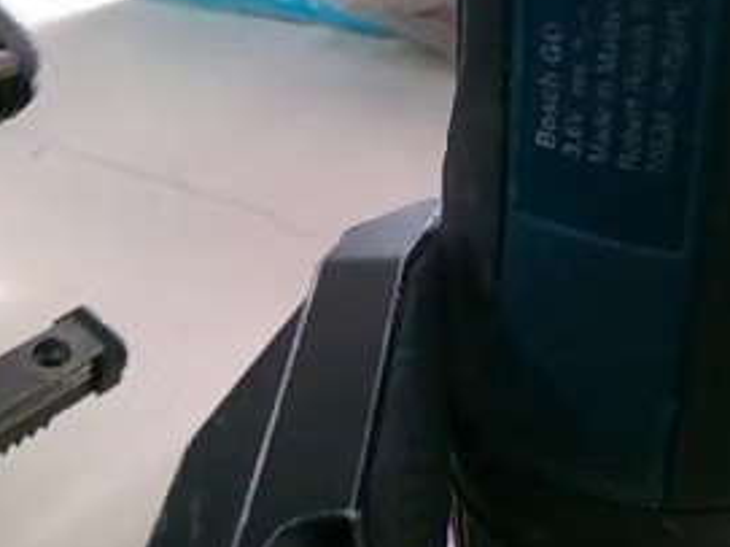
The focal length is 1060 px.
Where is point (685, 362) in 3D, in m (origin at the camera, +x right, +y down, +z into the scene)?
(0.022, 0.006, 0.070)

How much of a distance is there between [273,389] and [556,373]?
2.0cm

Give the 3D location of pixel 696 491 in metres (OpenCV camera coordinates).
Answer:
(0.024, 0.016, 0.075)

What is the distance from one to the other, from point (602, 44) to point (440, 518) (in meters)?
0.04

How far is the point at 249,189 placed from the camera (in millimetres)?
419

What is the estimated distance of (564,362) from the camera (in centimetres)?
7.4

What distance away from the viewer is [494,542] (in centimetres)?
8.7

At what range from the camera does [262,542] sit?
61 mm

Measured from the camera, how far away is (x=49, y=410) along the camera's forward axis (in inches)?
7.28

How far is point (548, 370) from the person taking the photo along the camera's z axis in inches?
2.96

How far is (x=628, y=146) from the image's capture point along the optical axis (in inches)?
2.53

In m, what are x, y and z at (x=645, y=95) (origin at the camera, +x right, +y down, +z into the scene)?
(0.017, -0.011, 0.062)

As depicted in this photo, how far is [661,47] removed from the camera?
60 millimetres

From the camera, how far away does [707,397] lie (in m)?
0.07

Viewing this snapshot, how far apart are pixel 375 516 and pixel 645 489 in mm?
23
